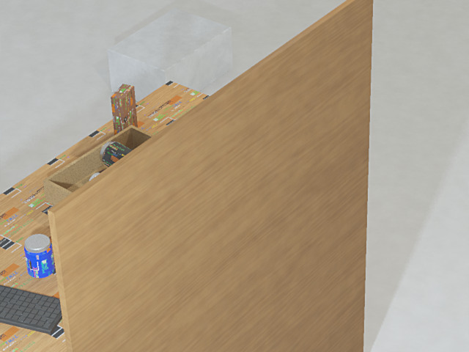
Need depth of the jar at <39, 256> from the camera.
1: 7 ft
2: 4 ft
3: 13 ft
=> 3
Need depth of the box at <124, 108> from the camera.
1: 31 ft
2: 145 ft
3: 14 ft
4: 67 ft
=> 3
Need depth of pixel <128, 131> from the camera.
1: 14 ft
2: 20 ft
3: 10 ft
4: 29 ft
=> 1
